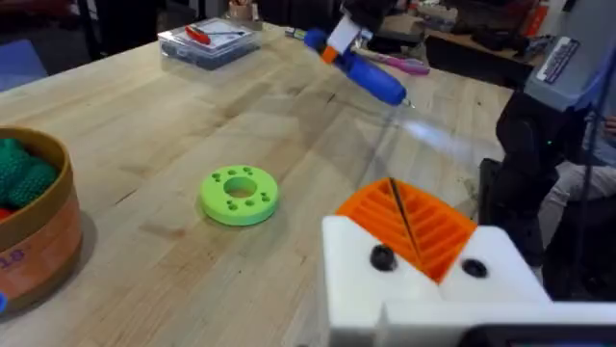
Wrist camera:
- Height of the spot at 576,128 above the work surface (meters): 0.136
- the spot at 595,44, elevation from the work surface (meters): 0.218
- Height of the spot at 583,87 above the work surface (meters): 0.181
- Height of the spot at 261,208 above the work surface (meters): 0.019
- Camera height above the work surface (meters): 0.284
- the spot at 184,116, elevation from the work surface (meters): 0.000
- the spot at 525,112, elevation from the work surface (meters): 0.138
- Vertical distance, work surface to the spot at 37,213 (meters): 0.092
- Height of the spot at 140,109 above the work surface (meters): 0.000
